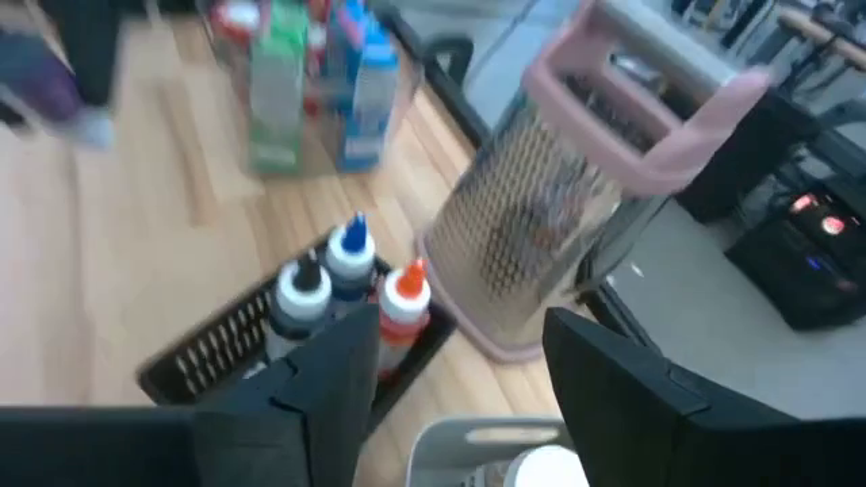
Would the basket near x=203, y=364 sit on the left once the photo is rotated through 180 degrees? no
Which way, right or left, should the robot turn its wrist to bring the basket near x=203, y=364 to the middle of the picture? left
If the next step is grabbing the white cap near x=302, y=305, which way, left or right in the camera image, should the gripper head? left
